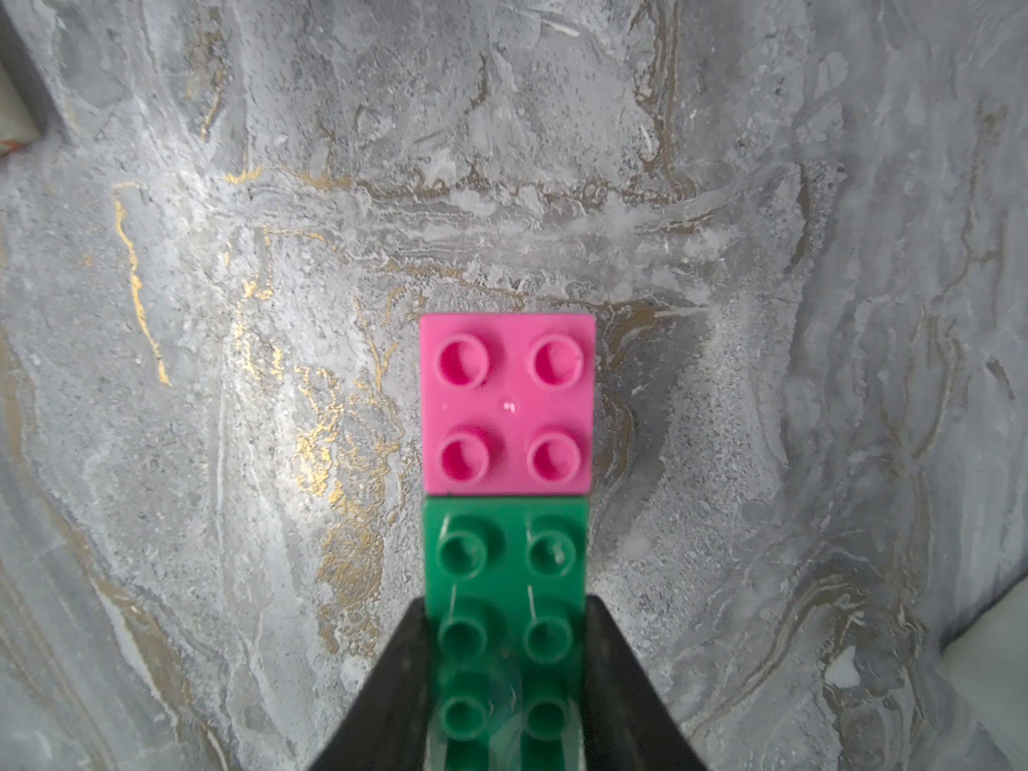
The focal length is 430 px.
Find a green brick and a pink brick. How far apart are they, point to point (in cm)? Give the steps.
Green brick: at (505, 547), depth ≈ 8.2 cm
Pink brick: at (505, 365), depth ≈ 8.1 cm
Difference in the image plane ≈ 3.2 cm
Depth difference = 8.2 − 8.1 = 0.1 cm
Straight-line distance = √(difference in the image plane² + depth difference²) = √(3.2² + 0.1²) = 3.2 cm
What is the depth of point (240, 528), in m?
0.175
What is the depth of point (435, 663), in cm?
8.2
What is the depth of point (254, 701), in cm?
18.9
